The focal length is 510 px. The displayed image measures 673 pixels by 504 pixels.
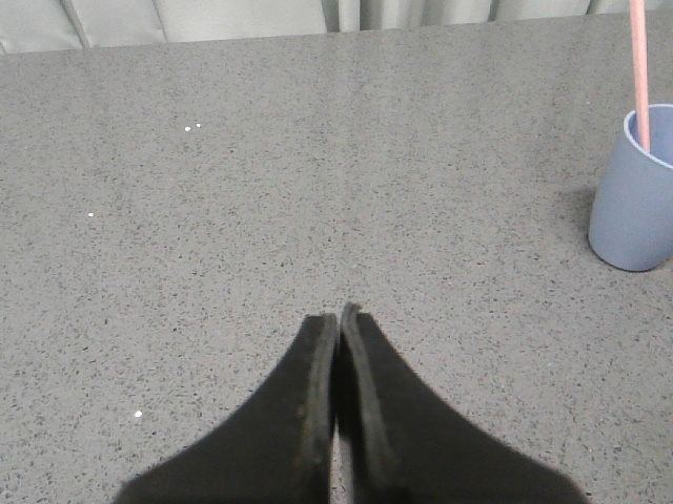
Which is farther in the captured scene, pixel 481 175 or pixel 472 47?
pixel 472 47

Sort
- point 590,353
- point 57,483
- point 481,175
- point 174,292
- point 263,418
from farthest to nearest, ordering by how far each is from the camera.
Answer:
point 481,175 > point 174,292 > point 590,353 > point 57,483 > point 263,418

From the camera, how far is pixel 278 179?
46.1cm

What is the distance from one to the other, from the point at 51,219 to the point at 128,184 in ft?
0.221

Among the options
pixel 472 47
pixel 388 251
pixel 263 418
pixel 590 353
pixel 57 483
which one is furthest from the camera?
pixel 472 47

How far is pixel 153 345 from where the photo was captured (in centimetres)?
34.5

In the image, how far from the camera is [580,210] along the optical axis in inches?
17.13

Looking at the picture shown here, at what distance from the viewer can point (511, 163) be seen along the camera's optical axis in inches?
18.82

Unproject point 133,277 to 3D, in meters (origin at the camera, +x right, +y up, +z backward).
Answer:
(-0.152, -0.036, -0.384)

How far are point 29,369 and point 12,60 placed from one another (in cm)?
42.7

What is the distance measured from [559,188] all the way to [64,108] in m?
0.488

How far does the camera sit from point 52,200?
44.0 cm

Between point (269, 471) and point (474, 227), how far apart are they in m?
0.381

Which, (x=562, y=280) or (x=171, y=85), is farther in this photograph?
(x=171, y=85)

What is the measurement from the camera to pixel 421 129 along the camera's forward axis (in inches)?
20.25

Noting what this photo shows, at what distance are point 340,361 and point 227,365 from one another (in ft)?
0.800

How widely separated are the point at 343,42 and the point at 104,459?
1.686 feet

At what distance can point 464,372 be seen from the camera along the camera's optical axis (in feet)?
1.090

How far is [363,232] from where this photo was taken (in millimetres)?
416

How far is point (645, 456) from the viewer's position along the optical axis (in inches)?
11.70

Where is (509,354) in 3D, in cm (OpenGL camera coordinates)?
(11.3, -8.3, -34.2)

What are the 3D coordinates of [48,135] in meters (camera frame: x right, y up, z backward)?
(-0.278, 0.090, -0.502)
